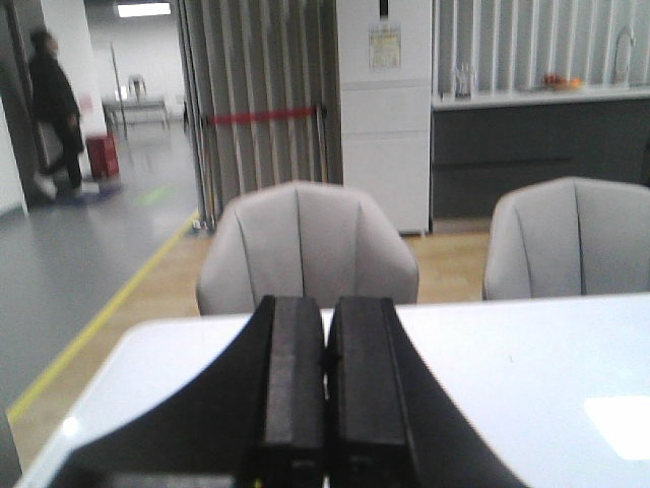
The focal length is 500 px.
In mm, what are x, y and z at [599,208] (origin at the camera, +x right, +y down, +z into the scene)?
(590, -27, 1083)

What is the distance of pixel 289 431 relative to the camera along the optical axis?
0.073 m

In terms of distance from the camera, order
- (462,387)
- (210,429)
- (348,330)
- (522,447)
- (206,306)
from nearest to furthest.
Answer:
1. (210,429)
2. (348,330)
3. (522,447)
4. (462,387)
5. (206,306)

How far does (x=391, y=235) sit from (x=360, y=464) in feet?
3.508

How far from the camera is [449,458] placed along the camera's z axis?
2.68 inches

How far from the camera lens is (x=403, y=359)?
9.1 centimetres

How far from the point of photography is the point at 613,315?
866 millimetres

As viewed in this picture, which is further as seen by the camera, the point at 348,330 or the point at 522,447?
the point at 522,447

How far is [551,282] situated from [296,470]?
43.98 inches

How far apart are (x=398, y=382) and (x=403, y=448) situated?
0.048 feet

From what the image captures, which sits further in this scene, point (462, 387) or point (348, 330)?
point (462, 387)

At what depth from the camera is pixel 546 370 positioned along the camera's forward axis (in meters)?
0.724

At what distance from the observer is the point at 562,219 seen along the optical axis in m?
1.087

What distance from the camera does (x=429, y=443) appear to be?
0.232 ft

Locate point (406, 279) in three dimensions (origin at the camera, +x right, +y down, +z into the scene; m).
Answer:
(0.176, 0.125, 1.081)

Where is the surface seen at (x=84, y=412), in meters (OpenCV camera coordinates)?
(-0.324, 0.256, 0.675)

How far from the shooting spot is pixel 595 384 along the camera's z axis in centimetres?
68.8

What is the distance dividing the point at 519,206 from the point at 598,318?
310mm

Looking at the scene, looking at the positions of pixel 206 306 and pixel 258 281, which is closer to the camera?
pixel 206 306

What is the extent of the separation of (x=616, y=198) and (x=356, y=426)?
1.184 meters

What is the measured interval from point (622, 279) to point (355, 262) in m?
0.567

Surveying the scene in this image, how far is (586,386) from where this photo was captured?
684 millimetres

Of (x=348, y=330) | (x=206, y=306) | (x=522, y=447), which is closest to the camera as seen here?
(x=348, y=330)
